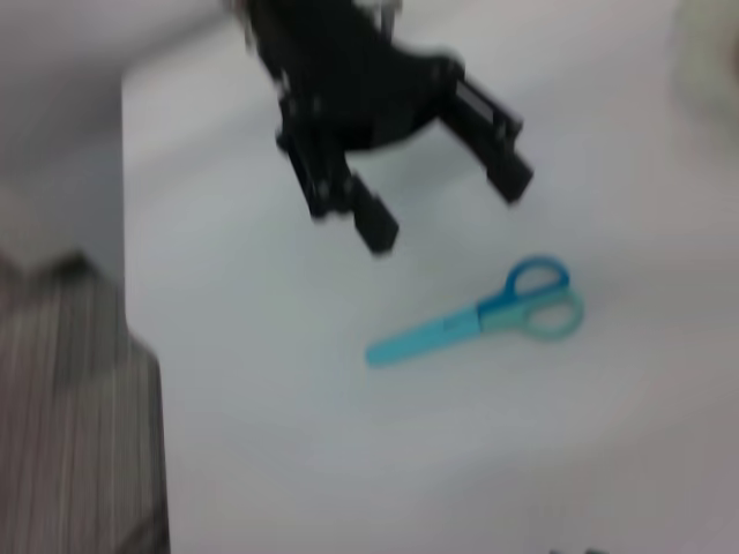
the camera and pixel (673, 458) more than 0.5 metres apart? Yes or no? No
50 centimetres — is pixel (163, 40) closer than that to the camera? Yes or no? No
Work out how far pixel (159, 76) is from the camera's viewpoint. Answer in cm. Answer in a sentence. In camera coordinates, pixel (159, 76) has a depth of 73.0 centimetres.
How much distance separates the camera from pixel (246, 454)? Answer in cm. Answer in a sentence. The estimated depth of pixel (246, 454) from the camera is 38.9 centimetres.
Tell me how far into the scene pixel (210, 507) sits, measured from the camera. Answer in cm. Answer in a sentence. The range from the camera to pixel (210, 507) is 37.6 centimetres.
